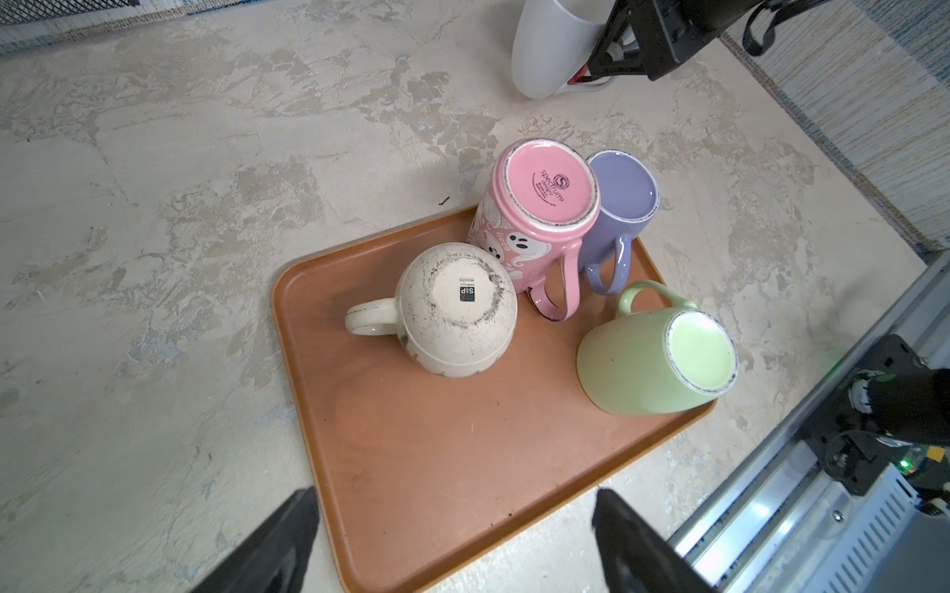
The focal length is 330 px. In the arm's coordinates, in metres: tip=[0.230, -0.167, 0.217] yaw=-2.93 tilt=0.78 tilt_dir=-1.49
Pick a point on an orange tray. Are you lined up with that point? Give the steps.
Orange tray: at (411, 462)
Where the gripper would land if it went straight down: (421, 424)
Gap right in the image ≈ -0.008 m
Gap up in the image ≈ -0.028 m
Image right, in the arm's axes = (cos(yaw), sin(yaw)) = (cos(-2.93), sin(-2.93)) = (-0.978, -0.210)
Image up, in the arm's axes = (-sin(yaw), cos(yaw)) = (0.210, -0.978)
Move = gap right * image right + gap up * image up = -0.008 * (-0.978, -0.210) + (-0.028) * (0.210, -0.978) = (0.002, 0.029) m
Goal = tip + move = (0.230, -0.167) + (0.002, 0.029) = (0.232, -0.138) m
Length of the move = sqrt(0.002^2 + 0.029^2) = 0.029 m
Lined up (within 0.02 m)? 0.029 >= 0.02, so no
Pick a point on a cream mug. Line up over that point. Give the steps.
Cream mug: at (458, 308)
Where the gripper would land if it went straight down: (421, 424)
Gap right in the image ≈ 0.020 m
Gap up in the image ≈ 0.077 m
Image right, in the arm's axes = (cos(yaw), sin(yaw)) = (cos(-2.93), sin(-2.93)) = (-0.978, -0.210)
Image up, in the arm's axes = (-sin(yaw), cos(yaw)) = (0.210, -0.978)
Move = gap right * image right + gap up * image up = 0.020 * (-0.978, -0.210) + 0.077 * (0.210, -0.978) = (-0.003, -0.080) m
Goal = tip + move = (0.230, -0.167) + (-0.003, -0.080) = (0.227, -0.247) m
Length of the move = sqrt((-0.003)^2 + (-0.080)^2) = 0.080 m
Lined up before the move (within 0.02 m)? 0.080 >= 0.02, so no
